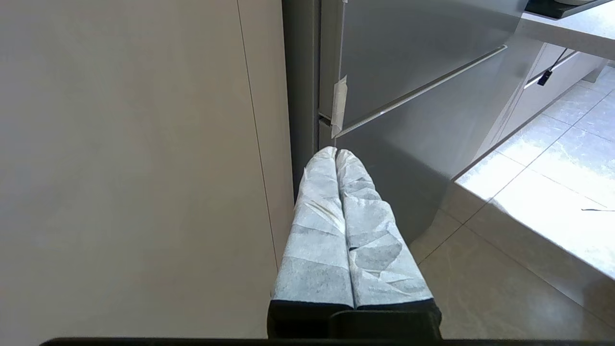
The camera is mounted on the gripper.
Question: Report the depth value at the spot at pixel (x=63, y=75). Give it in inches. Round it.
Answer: 12 inches

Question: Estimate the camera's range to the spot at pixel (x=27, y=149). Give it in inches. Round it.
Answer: 12 inches

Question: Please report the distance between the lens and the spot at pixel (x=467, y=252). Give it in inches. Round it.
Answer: 49 inches

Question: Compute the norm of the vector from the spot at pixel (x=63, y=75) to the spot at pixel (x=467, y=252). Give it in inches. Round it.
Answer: 53 inches

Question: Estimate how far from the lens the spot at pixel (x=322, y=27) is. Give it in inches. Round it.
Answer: 16 inches

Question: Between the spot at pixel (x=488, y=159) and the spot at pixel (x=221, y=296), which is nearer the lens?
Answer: The spot at pixel (x=221, y=296)

